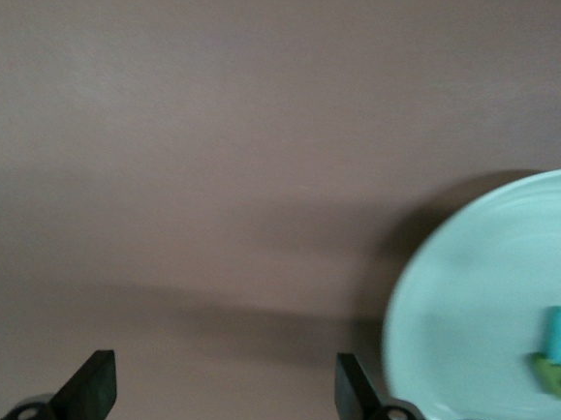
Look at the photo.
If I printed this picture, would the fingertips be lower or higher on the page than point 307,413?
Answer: Higher.
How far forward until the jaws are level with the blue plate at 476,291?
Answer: ~6.2 centimetres.
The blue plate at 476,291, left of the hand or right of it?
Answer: Right.
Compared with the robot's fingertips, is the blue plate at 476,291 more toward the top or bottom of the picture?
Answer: Top.
